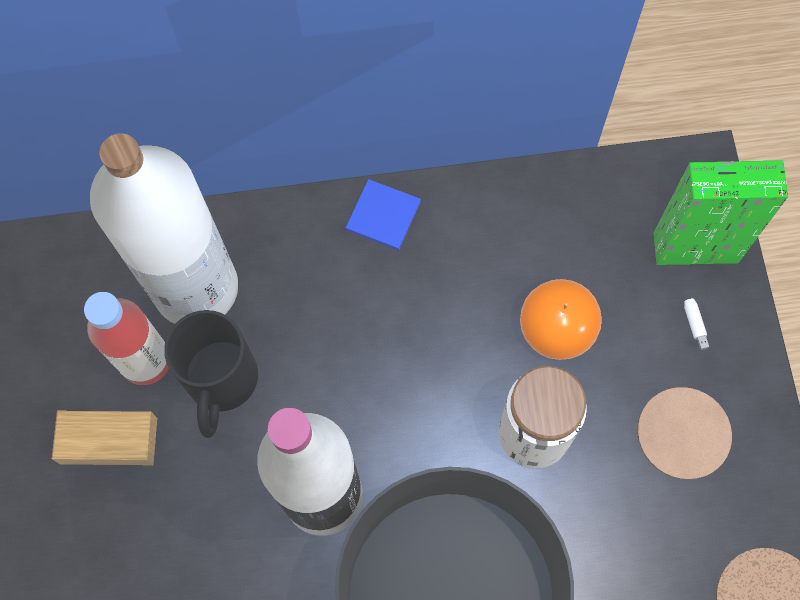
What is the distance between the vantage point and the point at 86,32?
1.421 metres

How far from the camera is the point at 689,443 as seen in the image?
3.603 ft

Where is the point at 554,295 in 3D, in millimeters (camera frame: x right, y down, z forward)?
(146, -4, 1079)

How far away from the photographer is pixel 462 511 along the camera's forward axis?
3.547 feet

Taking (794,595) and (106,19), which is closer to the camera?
(794,595)

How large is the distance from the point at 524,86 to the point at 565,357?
71.1 cm

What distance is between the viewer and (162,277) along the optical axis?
3.304ft

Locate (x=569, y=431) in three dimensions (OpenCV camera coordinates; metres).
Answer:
(0.145, 0.112, 0.974)

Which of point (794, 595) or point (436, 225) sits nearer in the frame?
point (794, 595)

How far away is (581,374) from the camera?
1126mm

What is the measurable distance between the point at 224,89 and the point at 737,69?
3.874 feet

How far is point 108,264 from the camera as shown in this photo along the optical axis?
3.845 feet

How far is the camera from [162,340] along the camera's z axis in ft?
3.638

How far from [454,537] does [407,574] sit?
5.6 centimetres

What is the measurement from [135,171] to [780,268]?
5.208 ft

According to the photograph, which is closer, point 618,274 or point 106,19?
point 618,274

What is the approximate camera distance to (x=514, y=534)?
42.26 inches
